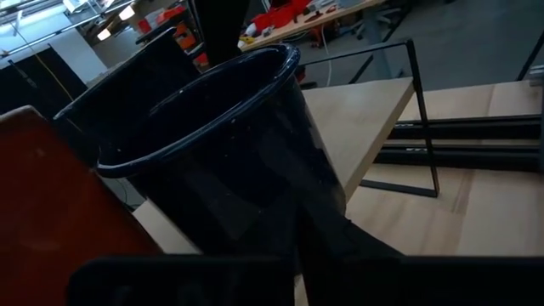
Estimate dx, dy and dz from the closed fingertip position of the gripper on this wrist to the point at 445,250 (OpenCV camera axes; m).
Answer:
(0.145, 0.067, 0.137)

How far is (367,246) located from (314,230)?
1.6 centimetres

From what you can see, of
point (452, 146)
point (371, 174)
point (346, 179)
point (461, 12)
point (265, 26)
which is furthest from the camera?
point (461, 12)

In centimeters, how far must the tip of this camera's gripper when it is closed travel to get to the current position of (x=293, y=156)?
2.0

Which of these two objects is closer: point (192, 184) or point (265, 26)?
point (192, 184)

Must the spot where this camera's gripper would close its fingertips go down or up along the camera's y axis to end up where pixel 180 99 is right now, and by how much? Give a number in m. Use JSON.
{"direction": "up", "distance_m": 0.053}

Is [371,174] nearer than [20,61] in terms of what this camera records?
Yes

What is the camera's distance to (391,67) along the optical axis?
7.005 feet

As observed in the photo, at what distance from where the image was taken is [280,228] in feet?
0.24

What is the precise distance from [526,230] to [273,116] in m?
0.26

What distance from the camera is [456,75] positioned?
5.664 ft

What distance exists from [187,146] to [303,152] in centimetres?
5.0

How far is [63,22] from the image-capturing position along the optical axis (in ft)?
10.17

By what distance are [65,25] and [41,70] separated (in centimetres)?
59.5

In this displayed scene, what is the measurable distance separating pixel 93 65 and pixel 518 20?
417.5 cm

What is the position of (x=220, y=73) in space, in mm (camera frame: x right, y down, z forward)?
(-31, -47, 158)

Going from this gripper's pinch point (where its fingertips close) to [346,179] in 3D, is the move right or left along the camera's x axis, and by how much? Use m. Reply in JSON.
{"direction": "right", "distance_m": 0.033}

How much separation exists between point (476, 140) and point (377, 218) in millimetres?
147

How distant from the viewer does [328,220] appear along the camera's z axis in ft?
0.25

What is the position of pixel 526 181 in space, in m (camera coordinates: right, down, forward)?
(0.241, 0.025, 0.260)

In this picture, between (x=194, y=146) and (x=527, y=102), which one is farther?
(x=527, y=102)

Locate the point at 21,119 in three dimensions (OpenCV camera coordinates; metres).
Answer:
(-0.073, -0.010, 0.079)

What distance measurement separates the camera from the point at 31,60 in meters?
2.90

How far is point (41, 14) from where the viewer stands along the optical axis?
297.4 cm

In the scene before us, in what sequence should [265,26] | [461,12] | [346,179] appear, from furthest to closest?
1. [461,12]
2. [265,26]
3. [346,179]

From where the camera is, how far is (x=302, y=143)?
0.12m

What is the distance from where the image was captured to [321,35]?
329.9 centimetres
